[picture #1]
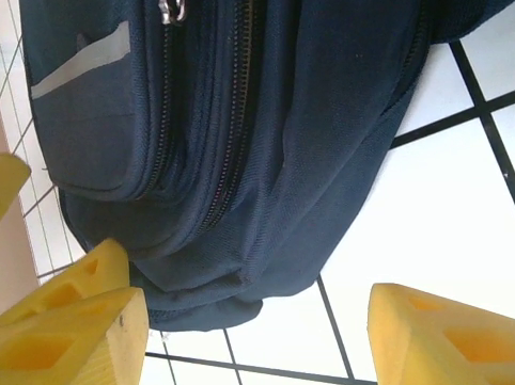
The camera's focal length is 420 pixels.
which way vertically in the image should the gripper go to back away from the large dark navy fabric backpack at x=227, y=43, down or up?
down

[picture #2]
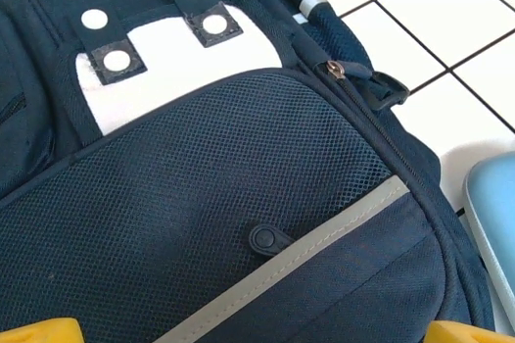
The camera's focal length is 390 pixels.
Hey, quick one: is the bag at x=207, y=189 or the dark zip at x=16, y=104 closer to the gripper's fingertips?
the bag

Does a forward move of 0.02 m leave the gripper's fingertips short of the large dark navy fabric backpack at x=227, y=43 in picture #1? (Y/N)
Y

